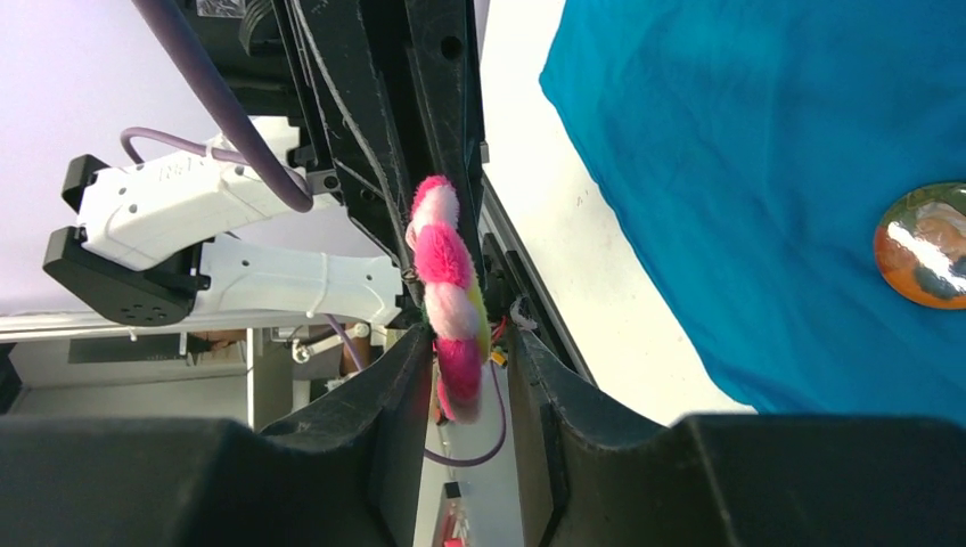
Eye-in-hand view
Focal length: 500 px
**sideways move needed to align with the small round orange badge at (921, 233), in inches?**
That's 6.3 in right.

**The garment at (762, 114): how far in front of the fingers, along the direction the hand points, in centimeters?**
Roughly 13.3 cm.

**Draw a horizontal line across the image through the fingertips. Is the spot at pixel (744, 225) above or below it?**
In the image, the spot at pixel (744, 225) is above the fingertips.

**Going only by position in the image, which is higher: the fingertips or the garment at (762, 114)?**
The garment at (762, 114) is higher in the image.

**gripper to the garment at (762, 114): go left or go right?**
Right, that's it.

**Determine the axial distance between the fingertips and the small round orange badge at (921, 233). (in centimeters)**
4.0 cm ahead.

